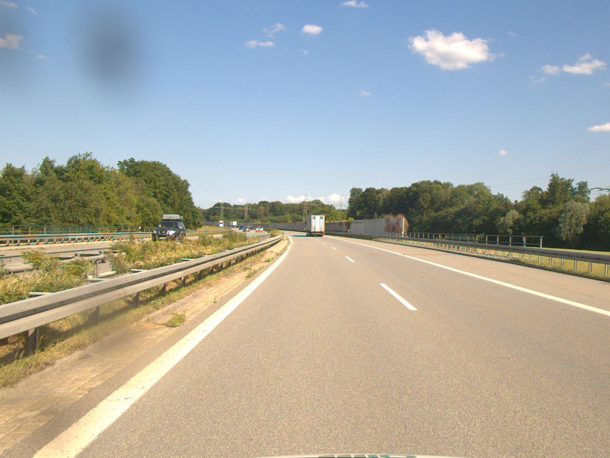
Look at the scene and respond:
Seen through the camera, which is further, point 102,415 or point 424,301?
point 424,301

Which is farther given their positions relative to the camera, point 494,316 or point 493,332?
point 494,316

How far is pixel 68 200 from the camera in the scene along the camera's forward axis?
6955 cm

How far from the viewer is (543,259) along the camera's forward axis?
91.6ft

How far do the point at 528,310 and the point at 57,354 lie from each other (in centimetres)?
839

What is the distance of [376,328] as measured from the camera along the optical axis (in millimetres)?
9633

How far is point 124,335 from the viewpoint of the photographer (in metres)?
9.30

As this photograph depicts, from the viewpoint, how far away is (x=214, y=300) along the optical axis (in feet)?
44.3

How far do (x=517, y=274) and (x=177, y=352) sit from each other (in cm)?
1585

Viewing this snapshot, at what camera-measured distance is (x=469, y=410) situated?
5194 mm

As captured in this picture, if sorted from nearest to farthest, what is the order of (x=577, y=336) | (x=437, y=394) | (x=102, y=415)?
(x=102, y=415) < (x=437, y=394) < (x=577, y=336)

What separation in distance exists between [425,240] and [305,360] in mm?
46396

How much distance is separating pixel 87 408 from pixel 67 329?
3.25 m

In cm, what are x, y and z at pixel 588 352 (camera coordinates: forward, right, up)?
(761, 358, -148)

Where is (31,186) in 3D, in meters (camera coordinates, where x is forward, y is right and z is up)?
(80.16, -34.78, 5.13)

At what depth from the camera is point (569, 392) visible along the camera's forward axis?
570cm

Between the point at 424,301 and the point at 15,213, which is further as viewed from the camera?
the point at 15,213

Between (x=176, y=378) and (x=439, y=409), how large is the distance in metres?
2.75

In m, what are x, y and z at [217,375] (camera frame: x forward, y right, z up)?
(6.58, -0.92, -1.48)

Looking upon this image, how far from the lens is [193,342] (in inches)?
333

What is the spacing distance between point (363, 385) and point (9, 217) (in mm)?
74490

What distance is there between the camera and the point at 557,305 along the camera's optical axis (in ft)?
41.3

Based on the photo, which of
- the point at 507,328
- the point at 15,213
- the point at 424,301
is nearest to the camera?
the point at 507,328
